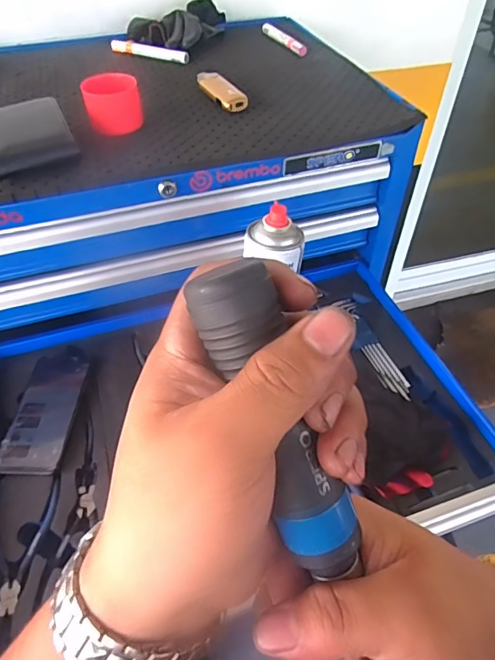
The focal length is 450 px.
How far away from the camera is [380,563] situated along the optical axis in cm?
18.4

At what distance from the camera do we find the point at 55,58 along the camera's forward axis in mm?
724

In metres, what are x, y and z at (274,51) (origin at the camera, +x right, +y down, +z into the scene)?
(0.044, -0.455, 0.740)

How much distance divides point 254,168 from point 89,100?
21.0 cm

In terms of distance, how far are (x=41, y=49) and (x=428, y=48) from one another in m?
0.869

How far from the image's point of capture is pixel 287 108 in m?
0.600

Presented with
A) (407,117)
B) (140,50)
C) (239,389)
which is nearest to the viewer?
(239,389)

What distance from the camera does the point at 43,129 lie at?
0.487 m

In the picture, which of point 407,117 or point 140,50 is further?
point 140,50

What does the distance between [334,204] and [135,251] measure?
0.310 m

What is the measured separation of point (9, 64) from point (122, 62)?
17.9 cm

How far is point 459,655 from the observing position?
165 mm

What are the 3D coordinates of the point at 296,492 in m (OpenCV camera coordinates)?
(0.019, 0.061, 0.171)

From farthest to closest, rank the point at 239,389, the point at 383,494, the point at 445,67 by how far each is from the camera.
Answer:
the point at 445,67, the point at 383,494, the point at 239,389

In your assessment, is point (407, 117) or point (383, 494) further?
point (407, 117)

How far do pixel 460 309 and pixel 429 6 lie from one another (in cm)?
94.3

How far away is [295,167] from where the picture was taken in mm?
555

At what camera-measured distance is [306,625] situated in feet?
0.551

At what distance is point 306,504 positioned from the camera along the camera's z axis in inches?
6.77

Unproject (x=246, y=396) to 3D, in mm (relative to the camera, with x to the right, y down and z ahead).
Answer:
(0, 20, 134)

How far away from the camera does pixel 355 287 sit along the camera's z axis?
71.7 centimetres

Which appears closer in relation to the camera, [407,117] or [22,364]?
[407,117]

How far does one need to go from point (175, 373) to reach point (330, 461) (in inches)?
2.41
